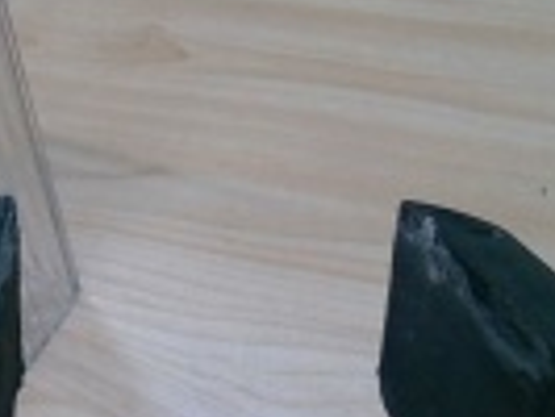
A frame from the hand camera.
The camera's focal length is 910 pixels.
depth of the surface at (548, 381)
~3.0 in
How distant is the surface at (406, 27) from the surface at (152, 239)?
~5.3 in
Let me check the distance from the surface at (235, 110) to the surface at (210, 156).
~1.0 in
